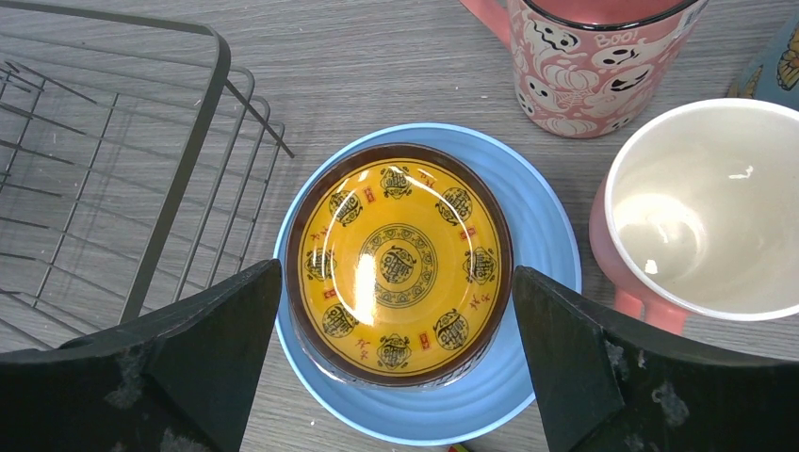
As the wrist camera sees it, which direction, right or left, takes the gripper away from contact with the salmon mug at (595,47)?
left

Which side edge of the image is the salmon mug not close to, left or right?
left

